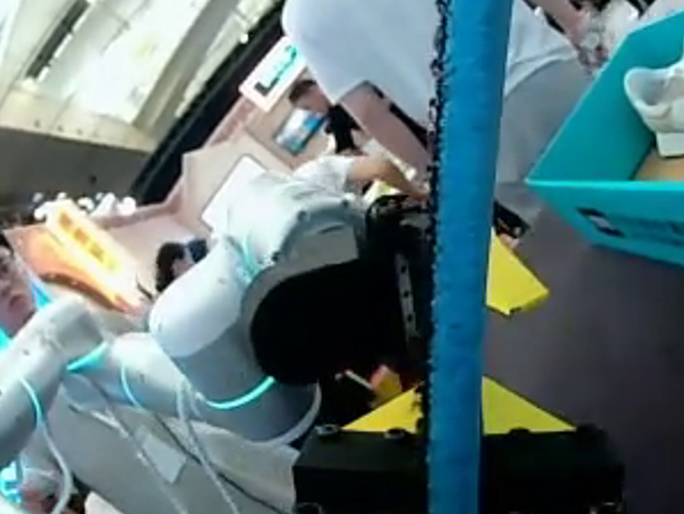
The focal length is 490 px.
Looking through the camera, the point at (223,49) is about 6.804 meters away.
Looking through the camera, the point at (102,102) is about 5.848 meters away.
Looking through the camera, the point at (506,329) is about 0.697 meters away.
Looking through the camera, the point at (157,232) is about 6.504 meters away.
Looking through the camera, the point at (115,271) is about 4.607 meters away.
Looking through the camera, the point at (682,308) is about 0.393 meters away.
